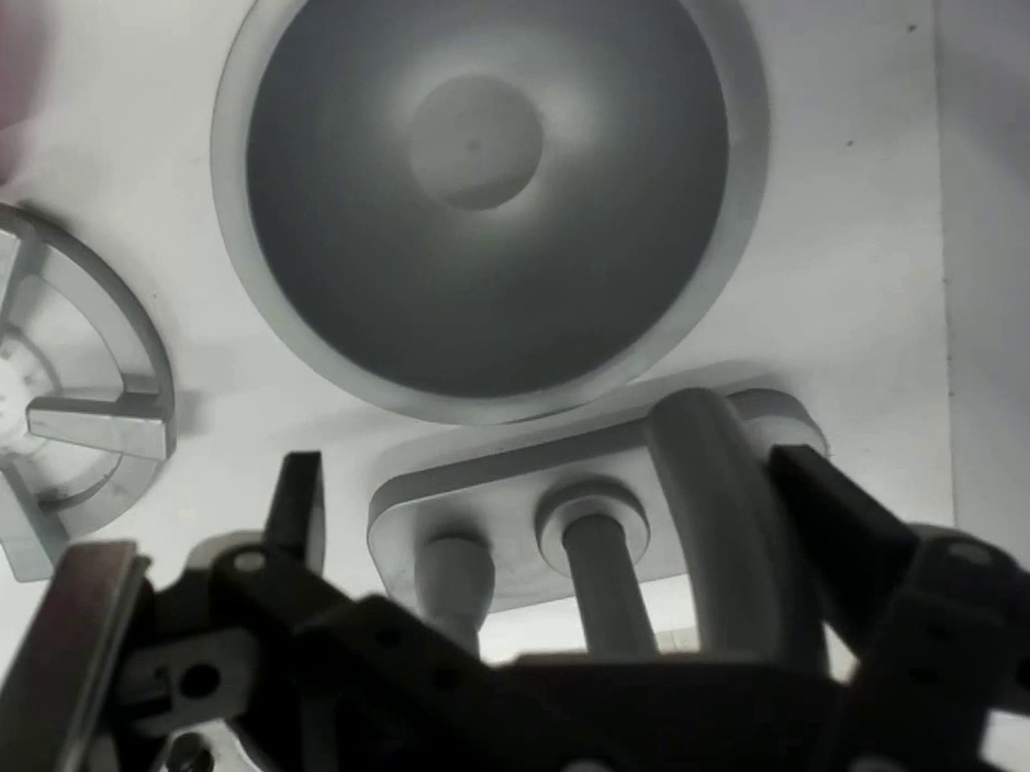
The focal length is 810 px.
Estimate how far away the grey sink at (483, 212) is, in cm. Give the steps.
True size ≈ 16.0 cm
Edges: (216, 212), (758, 212)
Size in the image = 758 − 216 = 542 px
Depth = focal length × true size ÷ size in the image = 810 × 16.0 ÷ 542 = 23.9 cm
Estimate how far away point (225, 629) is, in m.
0.11
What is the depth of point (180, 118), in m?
0.24
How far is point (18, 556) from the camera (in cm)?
28.8
